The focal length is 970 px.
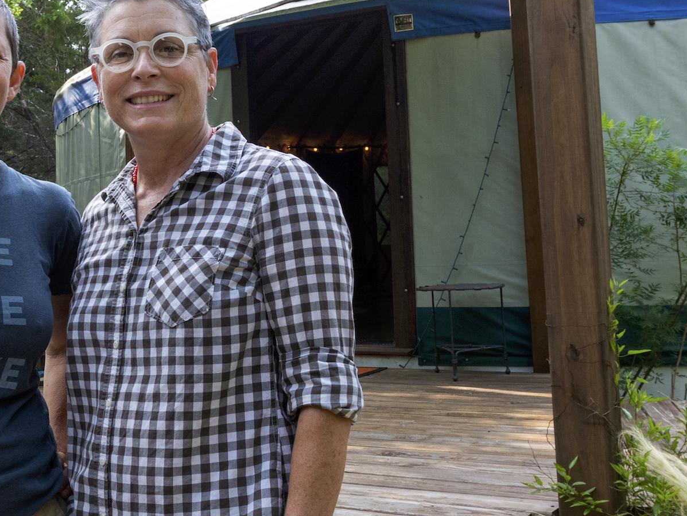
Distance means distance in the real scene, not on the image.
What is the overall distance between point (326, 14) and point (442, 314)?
1.64 meters

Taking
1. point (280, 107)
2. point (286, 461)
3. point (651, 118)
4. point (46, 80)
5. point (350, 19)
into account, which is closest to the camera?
point (286, 461)

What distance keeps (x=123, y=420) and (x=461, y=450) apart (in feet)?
7.16

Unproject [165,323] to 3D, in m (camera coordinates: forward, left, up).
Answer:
(1.07, 0.20, -0.07)

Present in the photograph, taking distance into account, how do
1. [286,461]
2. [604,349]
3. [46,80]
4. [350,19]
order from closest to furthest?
[286,461], [604,349], [350,19], [46,80]

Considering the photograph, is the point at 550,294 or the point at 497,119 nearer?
the point at 550,294

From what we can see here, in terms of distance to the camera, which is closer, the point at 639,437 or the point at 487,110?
the point at 639,437

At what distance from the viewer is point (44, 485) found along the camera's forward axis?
116cm

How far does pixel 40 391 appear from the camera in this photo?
1264 mm

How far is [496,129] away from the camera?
483cm

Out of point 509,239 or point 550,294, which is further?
point 509,239

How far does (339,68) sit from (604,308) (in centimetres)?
591

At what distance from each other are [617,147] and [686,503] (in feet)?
6.92

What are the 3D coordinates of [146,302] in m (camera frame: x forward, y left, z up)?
(1.09, 0.22, -0.05)

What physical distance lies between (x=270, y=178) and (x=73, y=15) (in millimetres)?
13004

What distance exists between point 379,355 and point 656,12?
2.12 metres

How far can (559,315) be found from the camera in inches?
93.3

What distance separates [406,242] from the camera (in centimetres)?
506

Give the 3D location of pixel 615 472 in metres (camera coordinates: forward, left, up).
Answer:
(2.39, -0.62, -0.49)

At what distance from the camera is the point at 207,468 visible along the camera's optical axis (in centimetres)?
107

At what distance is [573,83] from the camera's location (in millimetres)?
2319

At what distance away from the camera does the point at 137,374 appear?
108 centimetres

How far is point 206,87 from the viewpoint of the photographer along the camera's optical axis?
1.22 meters
